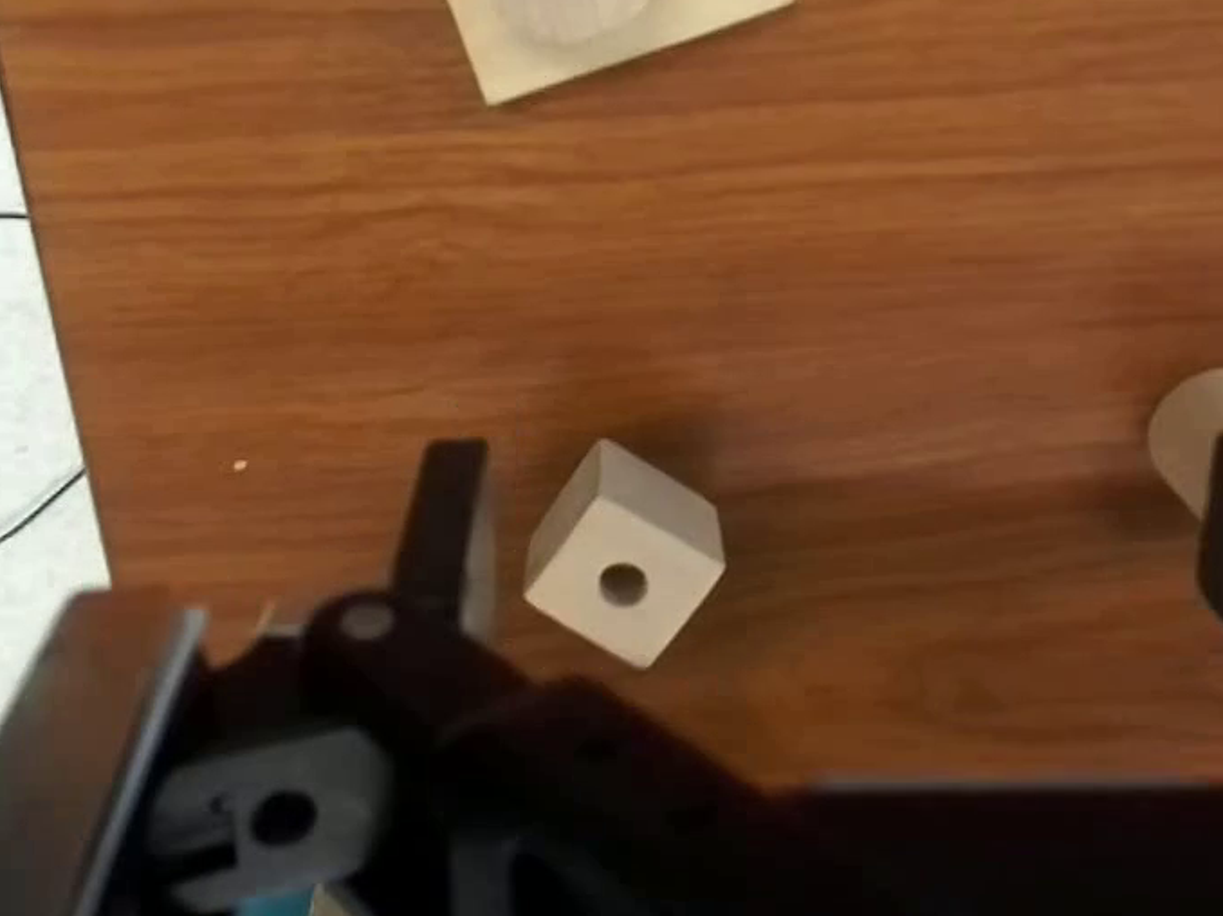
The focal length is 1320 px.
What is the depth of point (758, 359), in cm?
27.2
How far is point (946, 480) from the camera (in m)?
0.278
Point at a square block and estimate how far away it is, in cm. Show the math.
Pixel: (626, 558)
Edges: (579, 632), (672, 480)
Apparent size = sqrt((672 - 579)**2 + (632 - 480)**2) = 178 px
True size ~ 3.5 cm
Depth = focal length * true size / apparent size = 1320 * 3.5 / 178 = 26.0 cm
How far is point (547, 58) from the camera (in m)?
0.240
